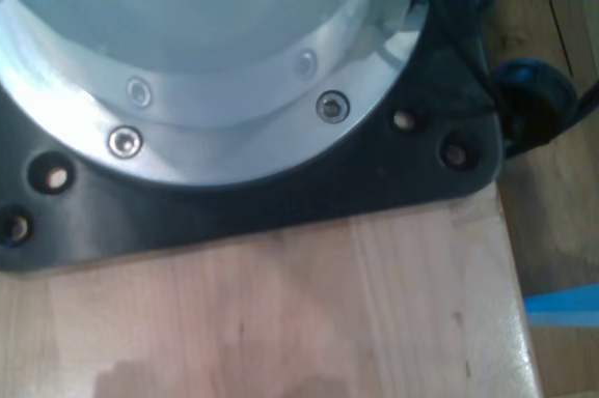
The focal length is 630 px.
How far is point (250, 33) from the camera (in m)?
0.093
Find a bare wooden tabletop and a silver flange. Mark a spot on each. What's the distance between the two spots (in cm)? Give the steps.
Bare wooden tabletop: at (277, 331), depth ≈ 17.2 cm
Silver flange: at (225, 155), depth ≈ 15.2 cm
Offset across the image ≈ 4.7 cm
Depth offset = 17.2 − 15.2 = 2.0 cm
Total distance = √(offset across the image² + depth offset²) = √(4.7² + 2.0²) = 5.1 cm
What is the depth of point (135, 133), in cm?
14.6
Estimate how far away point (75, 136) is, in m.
0.158
